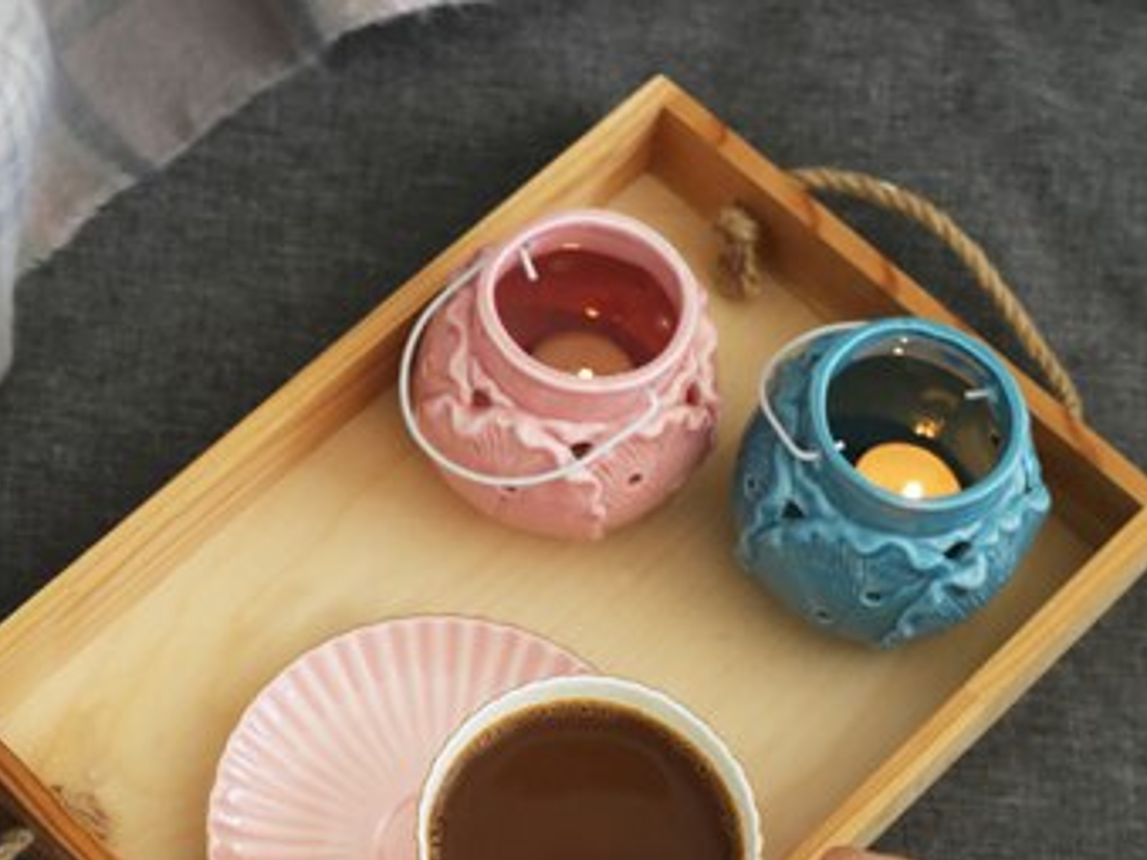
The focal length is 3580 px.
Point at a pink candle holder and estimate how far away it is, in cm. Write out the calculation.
Location: (566, 377)
Edges: (465, 496), (671, 248)
Span in pixels = √((671 − 465)² + (496 − 248)²) = 322 px
Real span ≈ 10.3 cm
Distance from the camera = focal length × real span / span in pixels = 3580 × 10.3 / 322 = 114.5 cm
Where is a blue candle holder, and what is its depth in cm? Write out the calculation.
Location: (901, 489)
Edges: (861, 641), (915, 319)
Span in pixels = √((915 − 861)² + (641 − 319)²) = 326 px
Real span ≈ 10.3 cm
Distance from the camera = focal length × real span / span in pixels = 3580 × 10.3 / 326 = 113.1 cm
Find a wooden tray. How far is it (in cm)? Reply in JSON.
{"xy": [417, 546], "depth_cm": 119.3}
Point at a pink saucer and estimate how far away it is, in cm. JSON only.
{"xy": [363, 841], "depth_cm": 114.3}
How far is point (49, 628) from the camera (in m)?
1.16
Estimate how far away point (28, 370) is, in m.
1.23
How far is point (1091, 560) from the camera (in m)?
1.17
